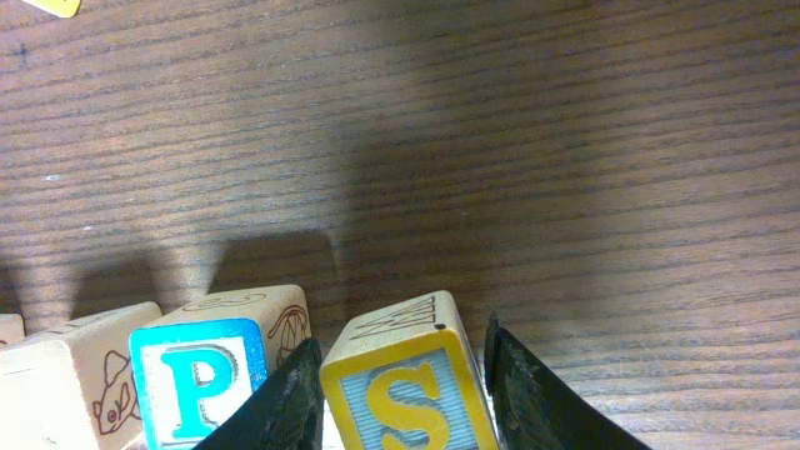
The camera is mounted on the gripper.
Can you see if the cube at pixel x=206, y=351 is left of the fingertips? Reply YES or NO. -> YES
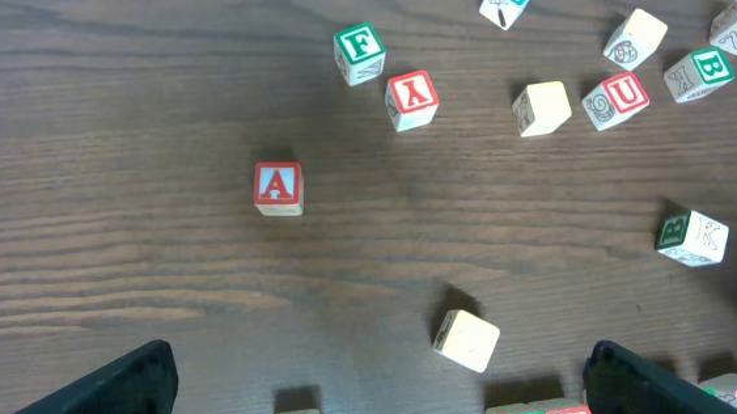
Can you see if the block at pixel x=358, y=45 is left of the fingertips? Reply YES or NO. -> YES
